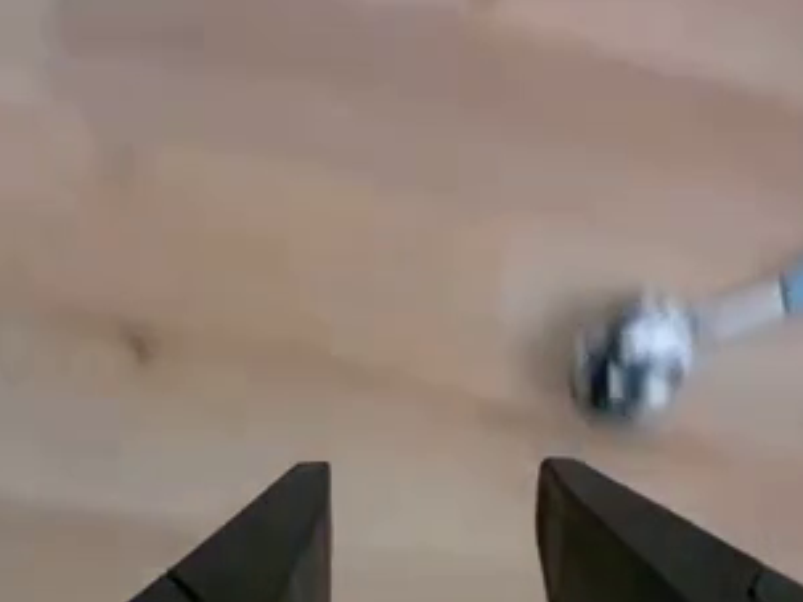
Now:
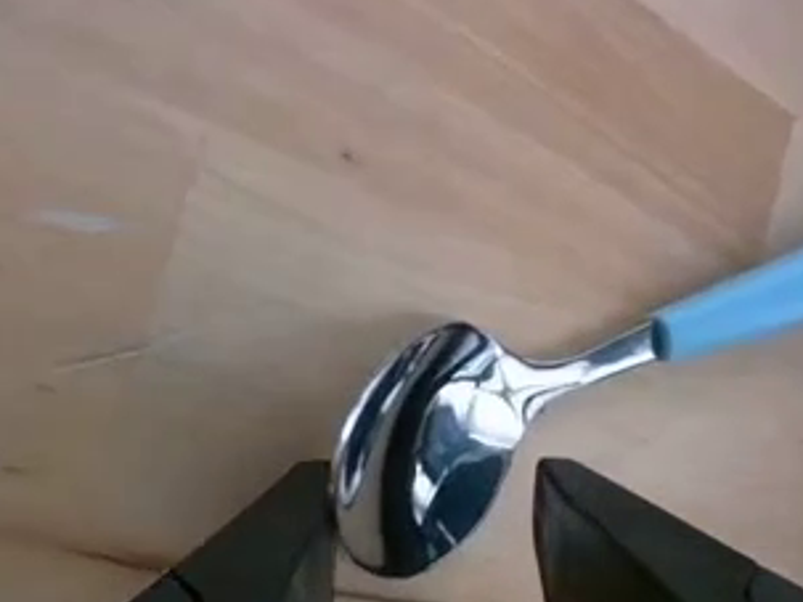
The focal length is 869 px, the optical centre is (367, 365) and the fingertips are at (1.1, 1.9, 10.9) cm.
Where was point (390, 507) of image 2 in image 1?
[604, 390]
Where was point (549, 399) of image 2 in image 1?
[713, 330]
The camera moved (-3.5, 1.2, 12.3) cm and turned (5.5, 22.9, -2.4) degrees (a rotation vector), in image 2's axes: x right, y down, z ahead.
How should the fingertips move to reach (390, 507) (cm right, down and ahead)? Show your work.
Match in image 1: (604, 390)
Lens distortion: small
With the camera's turn undone = (604, 390) rotated by (-5.5, -22.9, 2.4) degrees = (248, 476)
Disparity in x = 248 - 390 = -142 px
Pixels from centre = 248 - 367 = -119 px
Depth = (focal length × move right - pixels from centre × move ahead) / disparity = (869 × (-3.5) - (-119) × 12.3) / (-142) = (-3041.5 - (-1463.7)) / (-142) = -1577.8 / (-142) = 11.1 cm
Right of the camera = (x - centre x) × depth / focal length = (390 - 367) × 11.1 / 869 = 0.3 cm
Down from the camera = (y - centre y) × depth / focal length = (507 - 365) × 11.1 / 869 = 1.8 cm
From the fingertips = (right, down, depth) - fingertips = (0.3, 1.8, 11.1) - (1.1, 1.9, 10.9) = (-0.8, -0.1, 0.2) cm
Is that point where the fingertips would close? yes
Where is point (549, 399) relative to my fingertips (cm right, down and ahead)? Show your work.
Match in image 1: (713, 330)
Lens distortion: small
With the camera's turn undone = (713, 330) rotated by (-5.5, -22.9, 2.4) degrees = (348, 421)
Disparity in x = 348 - 549 = -201 px
Pixels from centre = 348 - 367 = -19 px
Depth = (focal length × move right - pixels from centre × move ahead) / disparity = (869 × (-3.5) - (-19) × 12.3) / (-201) = (-3041.5 - (-233.7)) / (-201) = -2807.8 / (-201) = 14.0 cm
Right of the camera = (x - centre x) × depth / focal length = (549 - 367) × 14.0 / 869 = 2.9 cm
Down from the camera = (y - centre y) × depth / focal length = (399 - 365) × 14.0 / 869 = 0.5 cm
From the fingertips = (right, down, depth) - fingertips = (2.9, 0.5, 14.0) - (1.1, 1.9, 10.9) = (1.8, -1.4, 3.1) cm
Is that point where the fingertips would close? no
